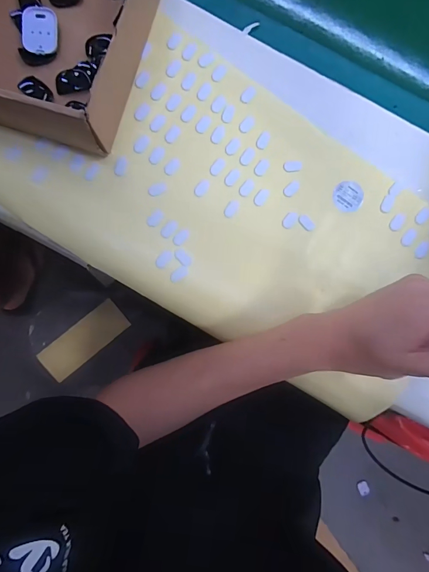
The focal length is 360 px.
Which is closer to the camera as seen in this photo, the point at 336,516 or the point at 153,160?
the point at 153,160

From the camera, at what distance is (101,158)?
327mm

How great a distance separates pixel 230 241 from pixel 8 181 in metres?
0.205

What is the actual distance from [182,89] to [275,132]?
0.321 ft

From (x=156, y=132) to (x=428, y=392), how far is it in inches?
14.33

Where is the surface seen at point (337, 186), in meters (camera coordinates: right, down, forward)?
(0.120, -0.098, 0.343)

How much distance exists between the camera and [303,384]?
372 mm

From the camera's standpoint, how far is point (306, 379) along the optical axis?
0.371m

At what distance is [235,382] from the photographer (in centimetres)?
31.5

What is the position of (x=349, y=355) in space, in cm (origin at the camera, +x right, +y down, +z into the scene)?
(9.4, 4.8, 24.6)

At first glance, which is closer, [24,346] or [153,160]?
[153,160]

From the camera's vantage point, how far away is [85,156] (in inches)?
12.77

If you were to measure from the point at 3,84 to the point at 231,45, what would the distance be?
21.5 cm

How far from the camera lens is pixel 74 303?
3.453 ft

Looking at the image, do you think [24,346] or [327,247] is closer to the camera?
[327,247]

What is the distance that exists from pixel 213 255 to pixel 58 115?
16.5cm

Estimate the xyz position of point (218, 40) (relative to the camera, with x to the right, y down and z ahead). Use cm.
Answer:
(0.4, -23.8, 33.8)

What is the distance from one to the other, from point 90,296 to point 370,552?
1.146 metres

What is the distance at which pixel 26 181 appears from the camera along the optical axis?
31.9 centimetres

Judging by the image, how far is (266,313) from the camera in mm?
332

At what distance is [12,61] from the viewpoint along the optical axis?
328 millimetres
